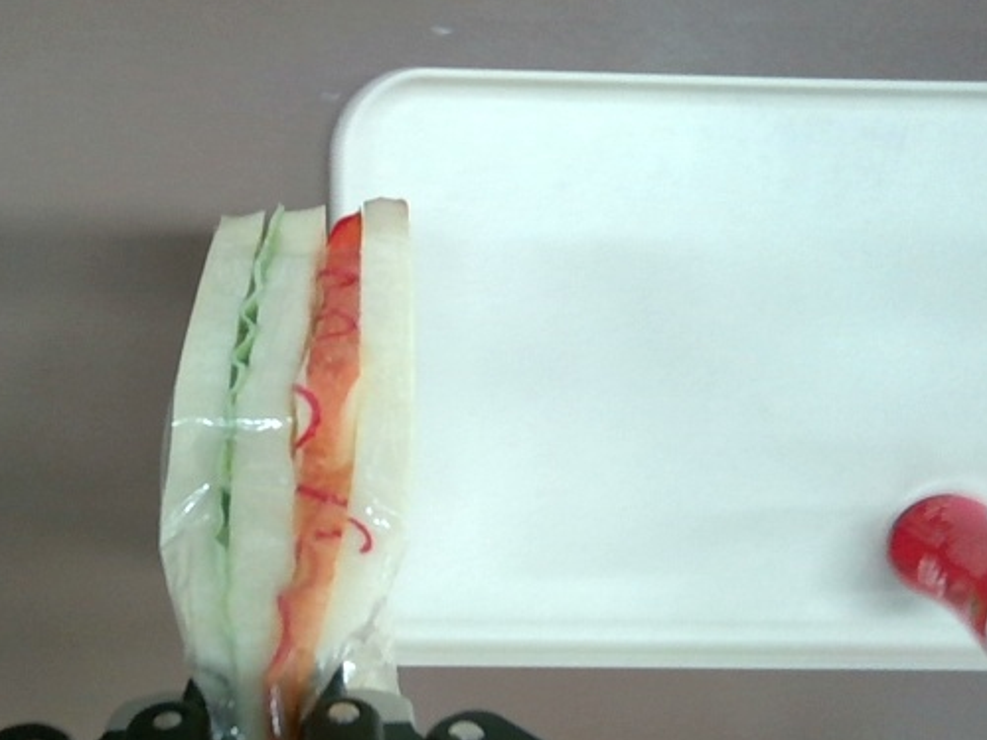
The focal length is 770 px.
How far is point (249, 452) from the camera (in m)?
0.142
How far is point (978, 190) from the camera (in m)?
0.322
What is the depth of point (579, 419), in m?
0.348
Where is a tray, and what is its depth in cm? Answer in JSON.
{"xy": [715, 300], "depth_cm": 33.4}
